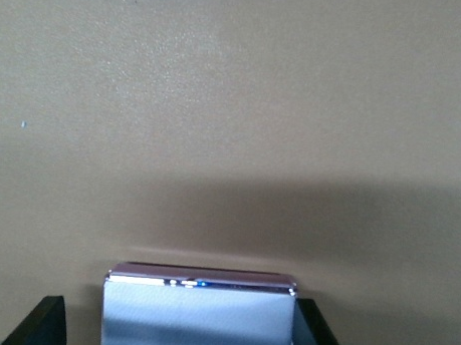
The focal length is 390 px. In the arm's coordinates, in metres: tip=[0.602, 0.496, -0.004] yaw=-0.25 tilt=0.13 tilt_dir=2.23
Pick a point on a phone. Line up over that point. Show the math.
Phone: pixel (197, 336)
Spot straight below the gripper: (183, 308)
Gap right in the image ≈ 0.007 m
Gap up in the image ≈ -0.004 m
Image right, in the arm's axes = (cos(yaw), sin(yaw)) = (cos(-0.25), sin(-0.25)) = (0.969, -0.247)
Image up, in the arm's axes = (-sin(yaw), cos(yaw)) = (0.247, 0.969)
Move = gap right × image right + gap up × image up = 0.007 × (0.969, -0.247) + (-0.004) × (0.247, 0.969) = (0.006, -0.006) m
Goal = tip + move = (0.602, 0.496) + (0.006, -0.006) = (0.608, 0.490) m
Length of the move = √(0.006² + (-0.006)²) = 0.008 m
Lined up before the move (within 0.02 m)? 0.008 < 0.02, so yes
